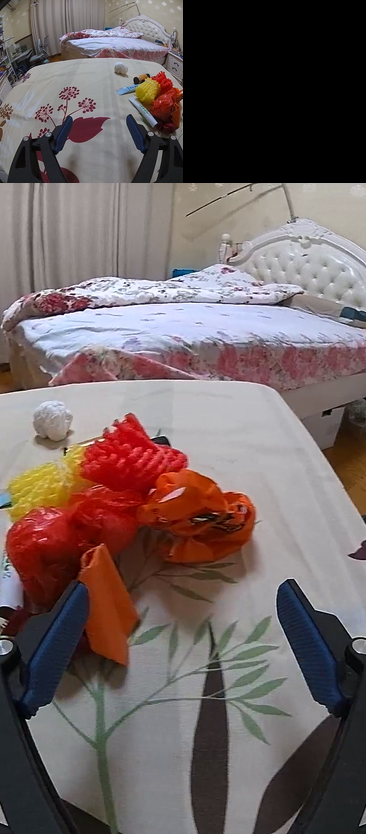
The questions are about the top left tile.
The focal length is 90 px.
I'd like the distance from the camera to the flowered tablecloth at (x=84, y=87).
~24 centimeters

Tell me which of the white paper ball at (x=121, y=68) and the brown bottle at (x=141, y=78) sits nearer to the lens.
the brown bottle

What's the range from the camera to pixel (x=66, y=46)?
~135 centimeters

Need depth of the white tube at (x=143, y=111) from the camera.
~15 centimeters

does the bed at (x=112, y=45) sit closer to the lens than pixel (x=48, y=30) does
yes

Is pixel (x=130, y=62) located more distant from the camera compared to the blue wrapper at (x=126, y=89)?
yes

